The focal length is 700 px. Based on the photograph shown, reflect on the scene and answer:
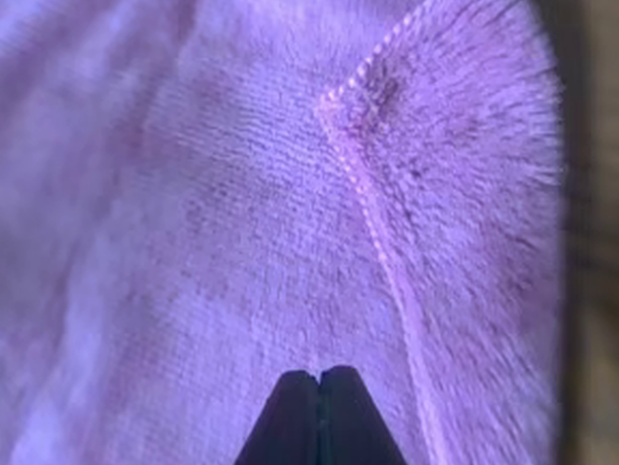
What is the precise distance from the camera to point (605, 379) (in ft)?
0.47

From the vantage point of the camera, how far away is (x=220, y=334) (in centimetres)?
17.5

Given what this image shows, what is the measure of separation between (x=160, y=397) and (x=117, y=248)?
41 millimetres

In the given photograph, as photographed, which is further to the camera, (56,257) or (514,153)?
(56,257)

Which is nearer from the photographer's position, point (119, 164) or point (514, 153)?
point (514, 153)

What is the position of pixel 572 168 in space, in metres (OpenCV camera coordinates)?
(0.057, -0.014, 0.149)

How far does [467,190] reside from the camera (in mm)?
156

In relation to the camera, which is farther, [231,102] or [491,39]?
[231,102]

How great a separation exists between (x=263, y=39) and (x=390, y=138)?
0.05 m

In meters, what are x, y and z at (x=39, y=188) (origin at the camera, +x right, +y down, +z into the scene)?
(-0.079, -0.013, 0.203)

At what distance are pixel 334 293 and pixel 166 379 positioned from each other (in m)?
0.05

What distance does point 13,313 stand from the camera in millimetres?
200

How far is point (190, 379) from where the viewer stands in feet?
0.58

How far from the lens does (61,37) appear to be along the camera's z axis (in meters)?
0.21

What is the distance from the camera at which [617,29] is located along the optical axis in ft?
0.49

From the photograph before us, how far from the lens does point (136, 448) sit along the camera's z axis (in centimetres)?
18.1

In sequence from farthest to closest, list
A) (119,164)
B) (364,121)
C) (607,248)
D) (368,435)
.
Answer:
1. (119,164)
2. (364,121)
3. (607,248)
4. (368,435)

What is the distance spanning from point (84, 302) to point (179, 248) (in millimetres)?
32

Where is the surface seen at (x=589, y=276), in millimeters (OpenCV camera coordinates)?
(58, 9, 146)

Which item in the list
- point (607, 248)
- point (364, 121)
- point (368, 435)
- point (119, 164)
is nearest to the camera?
point (368, 435)

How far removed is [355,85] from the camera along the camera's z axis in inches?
6.63

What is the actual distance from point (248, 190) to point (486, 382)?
7.3 centimetres

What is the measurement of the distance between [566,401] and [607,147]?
0.05m
